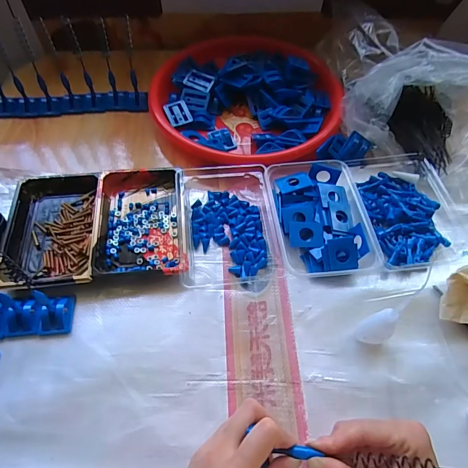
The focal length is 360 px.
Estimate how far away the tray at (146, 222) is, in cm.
44.8
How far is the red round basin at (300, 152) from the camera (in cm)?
56.3
